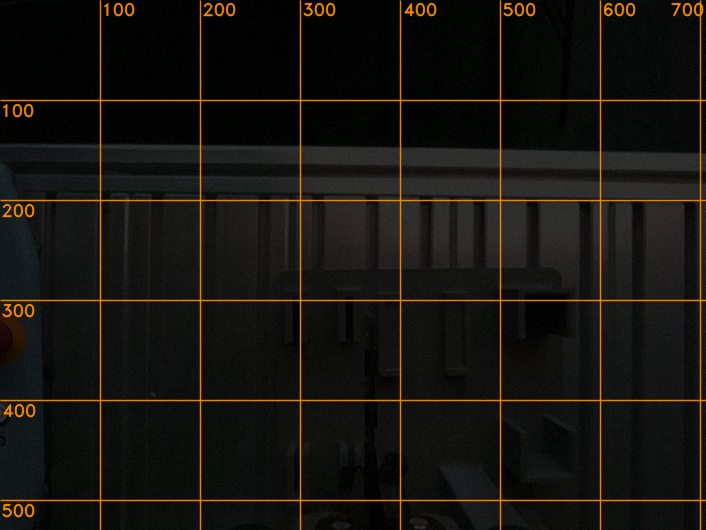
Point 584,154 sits 14.9 in from the camera.
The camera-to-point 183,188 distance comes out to 14.5 in.
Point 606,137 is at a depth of 48.1 in.
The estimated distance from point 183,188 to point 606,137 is 45.3 in.
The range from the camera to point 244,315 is 14.4 in.
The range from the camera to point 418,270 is 14.3 in.
